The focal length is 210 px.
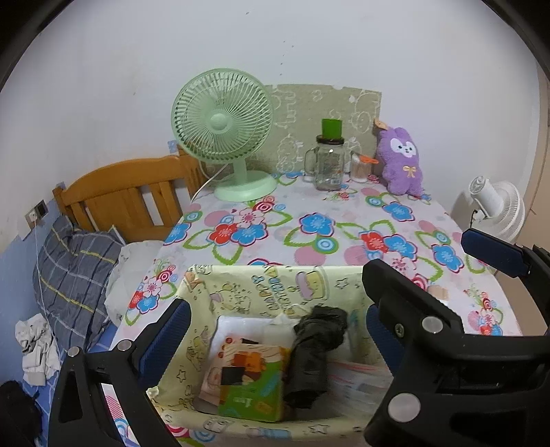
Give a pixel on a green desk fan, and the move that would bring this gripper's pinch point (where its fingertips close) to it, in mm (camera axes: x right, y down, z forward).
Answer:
(223, 127), offset (-104, -255, 232)

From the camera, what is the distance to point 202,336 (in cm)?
21.0

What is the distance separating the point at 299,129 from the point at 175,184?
0.46 metres

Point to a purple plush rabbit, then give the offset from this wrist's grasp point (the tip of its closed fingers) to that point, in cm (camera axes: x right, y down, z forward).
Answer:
(400, 162), offset (34.6, -25.4, 35.8)

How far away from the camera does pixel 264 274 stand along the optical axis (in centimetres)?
20.7

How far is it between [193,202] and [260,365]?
0.49 meters

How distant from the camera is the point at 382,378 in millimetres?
116

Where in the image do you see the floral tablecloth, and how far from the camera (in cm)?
(309, 224), 42.9 cm

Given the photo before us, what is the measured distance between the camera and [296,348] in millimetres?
164

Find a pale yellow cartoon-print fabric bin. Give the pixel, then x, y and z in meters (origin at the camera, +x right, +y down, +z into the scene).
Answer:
(241, 285), at (-0.038, 0.048, 0.217)

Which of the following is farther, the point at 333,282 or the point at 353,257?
the point at 353,257

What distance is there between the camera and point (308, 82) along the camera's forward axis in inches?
18.67

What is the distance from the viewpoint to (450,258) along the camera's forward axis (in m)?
0.32

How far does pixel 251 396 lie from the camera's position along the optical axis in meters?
0.14

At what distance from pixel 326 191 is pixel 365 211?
0.420 ft

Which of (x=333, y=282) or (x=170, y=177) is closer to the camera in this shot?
(x=333, y=282)

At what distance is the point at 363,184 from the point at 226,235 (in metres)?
0.42

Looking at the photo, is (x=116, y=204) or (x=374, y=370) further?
(x=116, y=204)

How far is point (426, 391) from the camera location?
2.9 cm

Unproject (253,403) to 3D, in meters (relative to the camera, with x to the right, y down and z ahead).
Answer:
(-0.020, 0.132, 0.134)

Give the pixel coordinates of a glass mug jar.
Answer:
(327, 169)

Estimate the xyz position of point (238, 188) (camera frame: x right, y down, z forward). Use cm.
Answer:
(-10.2, -13.4, 53.4)
